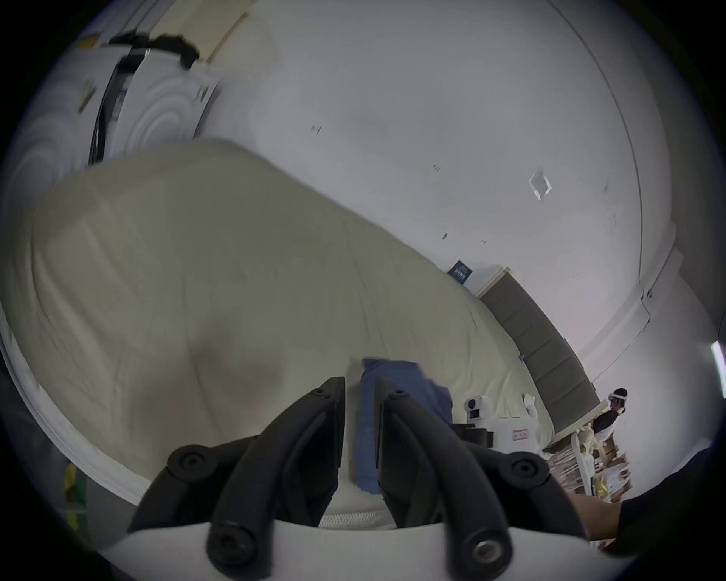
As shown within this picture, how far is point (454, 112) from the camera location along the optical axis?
2.676ft

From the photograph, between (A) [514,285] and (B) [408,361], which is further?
(A) [514,285]

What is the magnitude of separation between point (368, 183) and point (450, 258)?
738 mm

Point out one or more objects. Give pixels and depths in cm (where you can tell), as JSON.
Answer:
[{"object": "blue cloth", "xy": [397, 381]}, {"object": "padded panel", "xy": [545, 342], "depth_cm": 91.0}]

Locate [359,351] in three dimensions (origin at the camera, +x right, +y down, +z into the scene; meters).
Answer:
(-0.008, 0.105, 0.365)

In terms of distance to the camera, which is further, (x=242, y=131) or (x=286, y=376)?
(x=242, y=131)

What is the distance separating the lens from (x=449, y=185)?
3.523ft

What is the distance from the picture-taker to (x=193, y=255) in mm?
274

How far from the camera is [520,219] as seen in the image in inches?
47.19

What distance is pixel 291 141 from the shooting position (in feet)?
2.89

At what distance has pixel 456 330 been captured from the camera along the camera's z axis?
713 millimetres

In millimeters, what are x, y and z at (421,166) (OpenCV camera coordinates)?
(314, -672, 1008)

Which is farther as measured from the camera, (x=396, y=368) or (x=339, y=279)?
(x=339, y=279)

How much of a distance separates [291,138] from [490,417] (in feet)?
4.20

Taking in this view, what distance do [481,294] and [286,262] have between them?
59.56 inches

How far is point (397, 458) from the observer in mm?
65

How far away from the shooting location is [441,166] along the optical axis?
1007 millimetres

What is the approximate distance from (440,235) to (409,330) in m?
0.94
